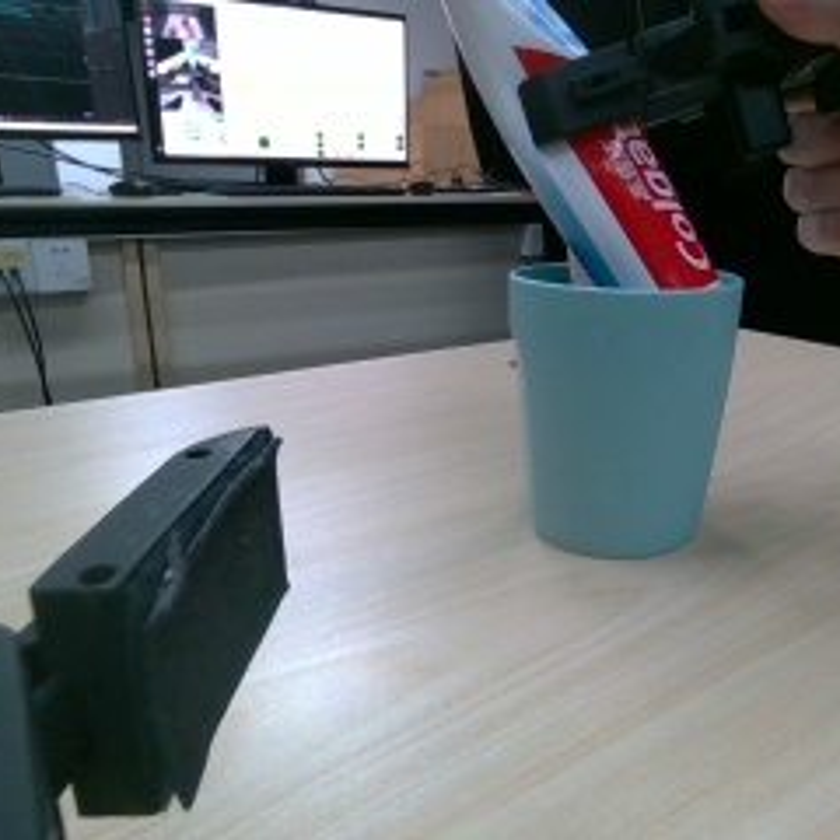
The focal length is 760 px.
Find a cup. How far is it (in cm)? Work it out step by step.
Position in the image: (624, 351)
Edge pixels: (523, 406), (722, 419)
Apparent span = sqrt((722 - 523)**2 + (419 - 406)**2) = 199 px
Real span ~ 7.2 cm
Distance = focal length * real span / apparent span = 760 * 7.2 / 199 = 27.5 cm
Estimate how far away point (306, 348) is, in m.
1.568
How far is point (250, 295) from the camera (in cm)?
147.1
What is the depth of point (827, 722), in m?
0.199
